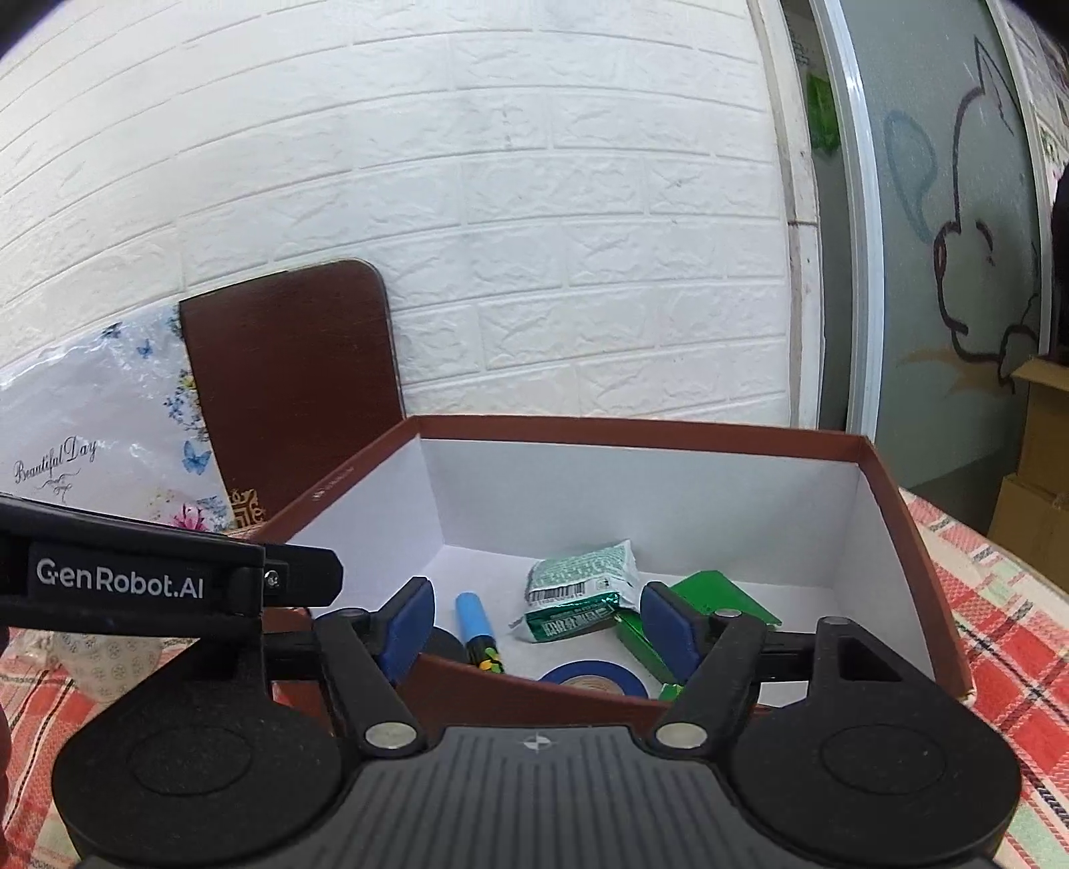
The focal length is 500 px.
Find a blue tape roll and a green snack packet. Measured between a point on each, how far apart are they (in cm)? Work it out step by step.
Blue tape roll: pixel (621, 677), depth ≈ 21.6 cm
Green snack packet: pixel (576, 592), depth ≈ 25.5 cm
Difference in the image plane ≈ 3.8 cm
Depth difference = 25.5 − 21.6 = 3.9 cm
Total distance = √(difference in the image plane² + depth difference²) = √(3.8² + 3.9²) = 5.4 cm
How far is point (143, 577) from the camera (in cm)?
6.5
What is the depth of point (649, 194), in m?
0.45
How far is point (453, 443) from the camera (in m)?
0.31
